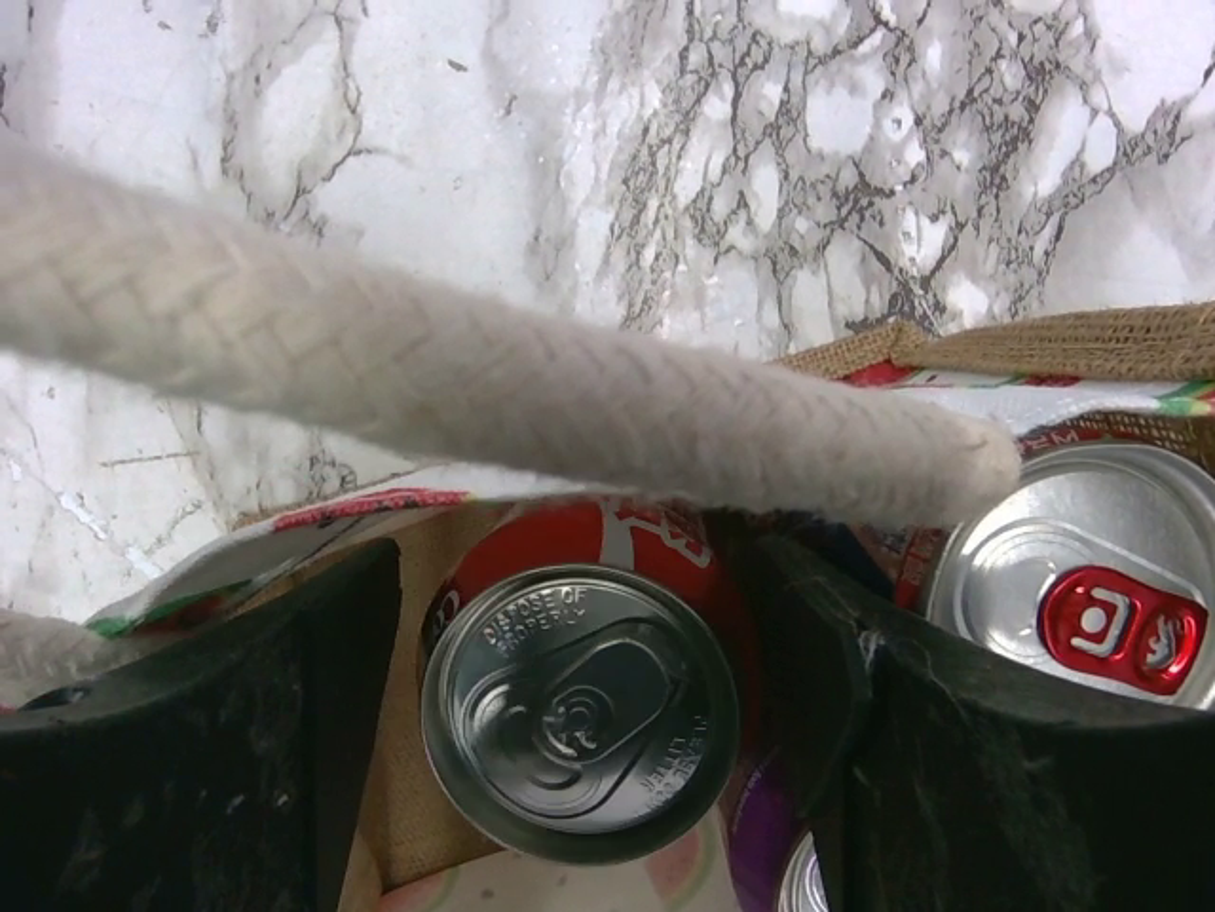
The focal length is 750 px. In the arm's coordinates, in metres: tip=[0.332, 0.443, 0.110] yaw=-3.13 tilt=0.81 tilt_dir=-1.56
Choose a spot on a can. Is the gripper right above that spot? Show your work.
Can: pixel (583, 721)
Where the gripper would land: (576, 551)
Gap right in the image ≈ 0.002 m
Gap up in the image ≈ -0.019 m
Image right, in the arm's axes = (cos(yaw), sin(yaw)) = (cos(-3.13), sin(-3.13)) = (-1.000, -0.012)
Image up, in the arm's axes = (-sin(yaw), cos(yaw)) = (0.012, -1.000)
Move = gap right × image right + gap up × image up = 0.002 × (-1.000, -0.012) + (-0.019) × (0.012, -1.000) = (-0.002, 0.019) m
Target = tip + move = (0.332, 0.443) + (-0.002, 0.019) = (0.330, 0.462) m
Length of the move = √((-0.002)² + 0.019²) = 0.019 m
Lined up (within 0.02 m)? 0.019 < 0.02, so yes
